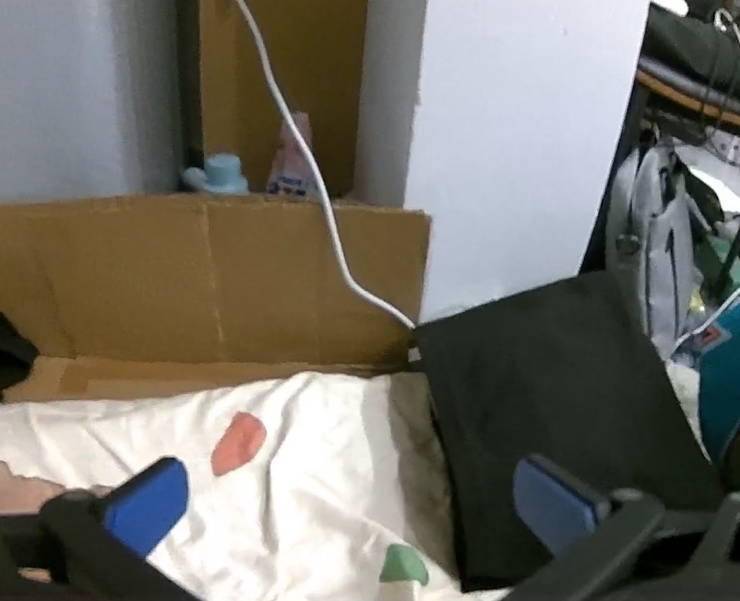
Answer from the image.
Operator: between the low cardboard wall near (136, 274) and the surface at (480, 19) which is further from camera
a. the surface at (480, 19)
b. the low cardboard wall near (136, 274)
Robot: b. the low cardboard wall near (136, 274)
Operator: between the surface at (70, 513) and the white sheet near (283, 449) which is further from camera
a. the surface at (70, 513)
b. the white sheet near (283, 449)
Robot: b. the white sheet near (283, 449)
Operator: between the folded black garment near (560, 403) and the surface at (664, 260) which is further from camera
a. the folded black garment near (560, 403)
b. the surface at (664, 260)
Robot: b. the surface at (664, 260)
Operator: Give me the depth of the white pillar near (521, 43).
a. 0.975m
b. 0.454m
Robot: b. 0.454m
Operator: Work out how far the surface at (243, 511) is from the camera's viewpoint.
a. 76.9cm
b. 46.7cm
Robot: b. 46.7cm
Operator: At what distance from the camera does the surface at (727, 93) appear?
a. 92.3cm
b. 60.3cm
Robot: b. 60.3cm
